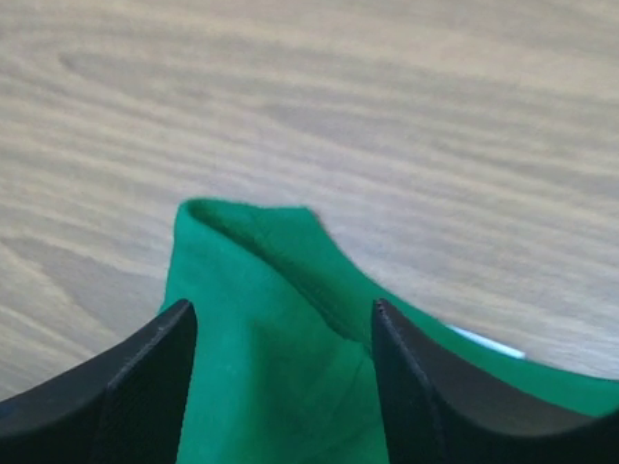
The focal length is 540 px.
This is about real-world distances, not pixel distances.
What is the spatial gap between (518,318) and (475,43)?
10.6 centimetres

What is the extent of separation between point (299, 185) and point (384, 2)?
8.4 cm

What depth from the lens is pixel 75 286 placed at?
0.786 feet

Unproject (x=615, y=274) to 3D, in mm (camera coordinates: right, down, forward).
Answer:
(103, 14, 183)

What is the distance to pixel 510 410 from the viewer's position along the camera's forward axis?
2.94 inches

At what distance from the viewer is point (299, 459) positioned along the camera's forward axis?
0.197 meters

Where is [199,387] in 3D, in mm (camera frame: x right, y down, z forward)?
(-43, 61, 210)

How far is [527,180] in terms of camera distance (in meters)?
0.197

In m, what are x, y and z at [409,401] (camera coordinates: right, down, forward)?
(0.018, 0.031, 0.099)

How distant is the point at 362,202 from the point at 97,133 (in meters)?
0.131

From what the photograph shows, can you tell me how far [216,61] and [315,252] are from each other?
100 millimetres

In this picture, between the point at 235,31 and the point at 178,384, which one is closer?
the point at 178,384

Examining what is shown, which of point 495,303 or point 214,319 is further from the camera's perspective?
point 214,319

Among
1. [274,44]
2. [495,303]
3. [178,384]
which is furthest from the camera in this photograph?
[274,44]

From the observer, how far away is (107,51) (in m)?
0.259

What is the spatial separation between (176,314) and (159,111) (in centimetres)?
13.7

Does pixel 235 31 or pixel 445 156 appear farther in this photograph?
pixel 235 31

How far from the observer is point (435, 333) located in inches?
7.58

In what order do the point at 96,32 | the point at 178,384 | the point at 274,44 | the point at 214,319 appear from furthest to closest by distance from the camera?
1. the point at 96,32
2. the point at 274,44
3. the point at 214,319
4. the point at 178,384

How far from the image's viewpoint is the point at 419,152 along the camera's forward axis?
8.23 inches

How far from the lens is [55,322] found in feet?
0.783

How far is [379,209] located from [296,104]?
0.058 meters

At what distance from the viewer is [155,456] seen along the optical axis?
0.109 metres
